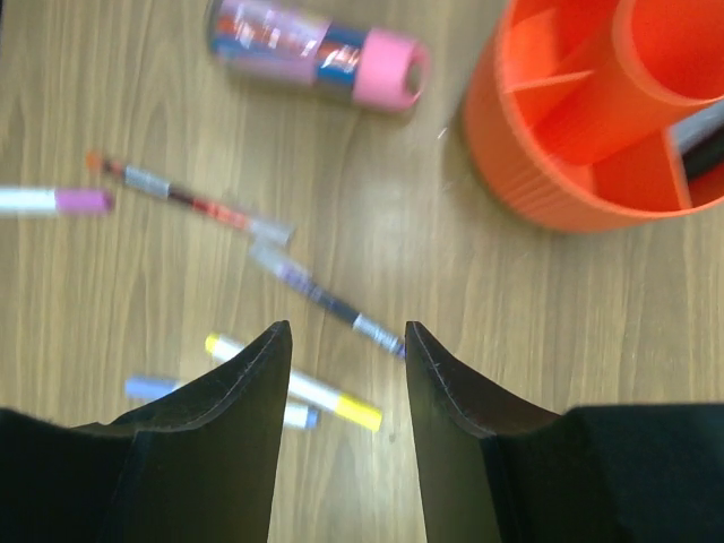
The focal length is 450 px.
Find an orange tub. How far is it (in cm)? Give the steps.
Pixel: (582, 85)
Opposite edges: (464, 115), (687, 115)
Size in the image = 687 - 464 = 223 px
Real size ≈ 11.5 cm
Distance from the camera = focal length × real size / size in the image = 450 × 11.5 / 223 = 23.2 cm
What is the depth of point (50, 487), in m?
0.04
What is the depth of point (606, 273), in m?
0.30
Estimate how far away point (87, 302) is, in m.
0.29
